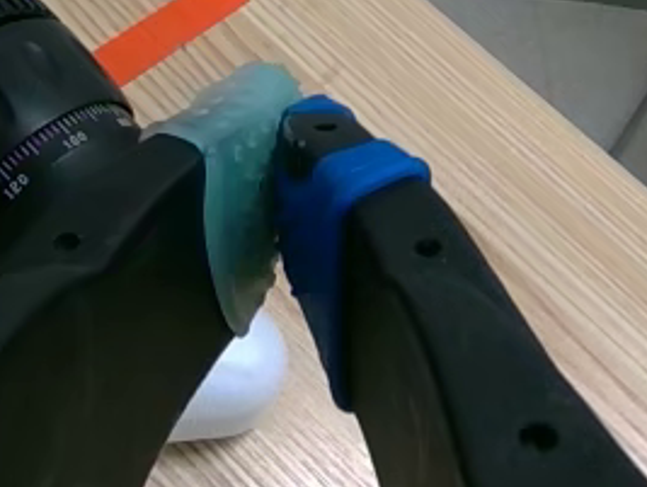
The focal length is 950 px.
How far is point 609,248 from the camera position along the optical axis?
15.29 inches

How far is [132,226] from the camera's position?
9.5cm

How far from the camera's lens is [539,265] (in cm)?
37.9

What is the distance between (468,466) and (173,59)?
33.8 centimetres

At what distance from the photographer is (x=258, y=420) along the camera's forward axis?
1.089ft

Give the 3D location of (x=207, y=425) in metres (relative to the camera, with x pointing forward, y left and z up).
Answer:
(0.302, 0.035, -0.055)

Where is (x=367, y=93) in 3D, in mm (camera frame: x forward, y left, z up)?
(399, -19, 64)

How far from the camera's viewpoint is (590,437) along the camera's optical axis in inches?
2.71

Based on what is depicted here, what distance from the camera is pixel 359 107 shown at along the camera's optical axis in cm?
39.5

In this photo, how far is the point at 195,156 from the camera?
0.108m

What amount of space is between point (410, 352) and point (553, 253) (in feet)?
1.029

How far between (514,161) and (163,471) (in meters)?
0.188

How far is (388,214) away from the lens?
3.83 inches

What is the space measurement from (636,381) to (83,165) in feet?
0.815

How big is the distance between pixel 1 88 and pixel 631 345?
0.873 ft

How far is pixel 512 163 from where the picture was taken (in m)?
0.397

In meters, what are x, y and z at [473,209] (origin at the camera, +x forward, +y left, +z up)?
(0.384, -0.061, 0.014)

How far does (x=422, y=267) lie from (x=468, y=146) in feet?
1.036
